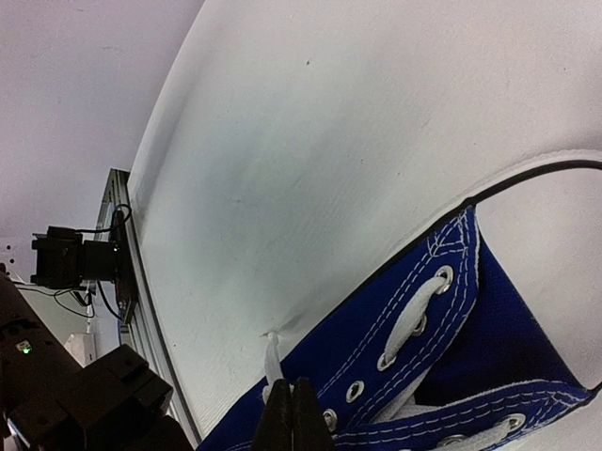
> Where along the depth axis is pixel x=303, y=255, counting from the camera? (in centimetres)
approx. 19.5 centimetres
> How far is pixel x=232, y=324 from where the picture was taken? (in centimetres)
approx. 24.4 centimetres
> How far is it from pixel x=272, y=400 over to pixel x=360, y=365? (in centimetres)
approx. 4.8 centimetres
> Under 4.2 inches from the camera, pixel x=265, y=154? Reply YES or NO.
NO
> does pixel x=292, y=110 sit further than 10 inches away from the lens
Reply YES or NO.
NO
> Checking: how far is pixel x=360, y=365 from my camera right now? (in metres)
approx. 0.113 metres
